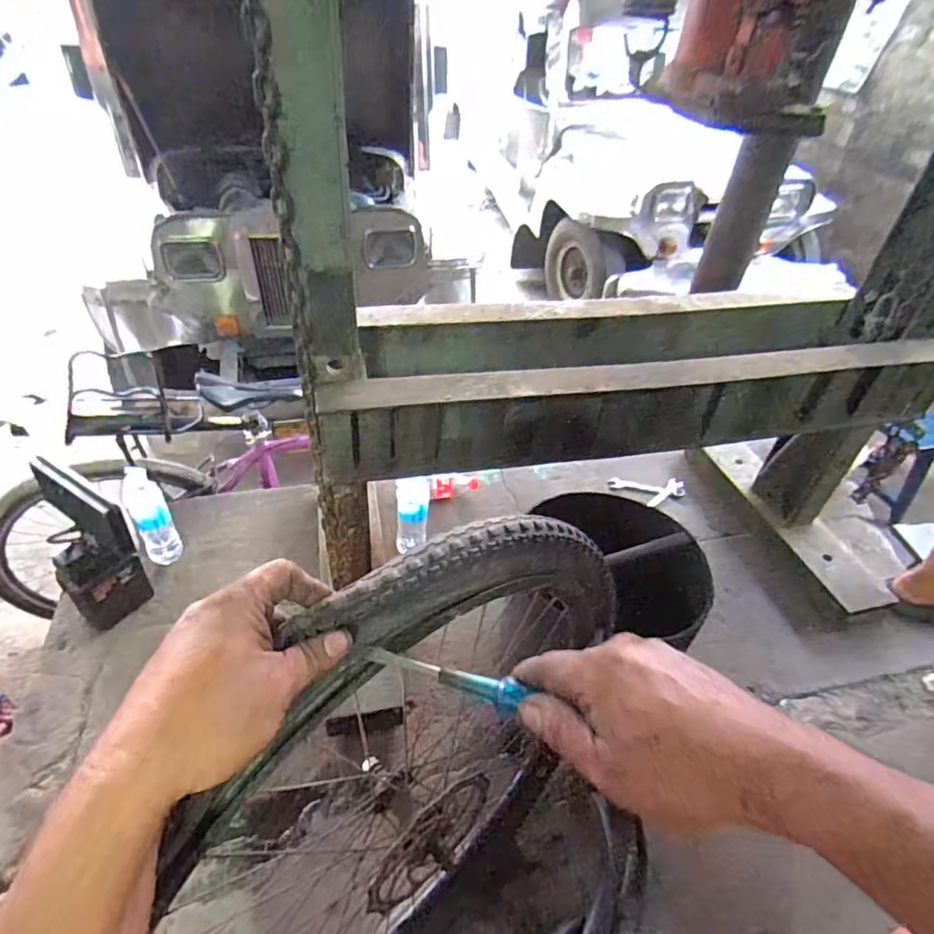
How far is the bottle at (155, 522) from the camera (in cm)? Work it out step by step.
Edges: (125, 466), (172, 564)
Real size ≈ 20.9 cm
Apparent size = √((172 - 125)² + (564 - 466)²) = 109 px
Focal length ≈ 570 px
Depth = focal length · real size / apparent size = 570 · 20.9 / 109 = 109.3 cm
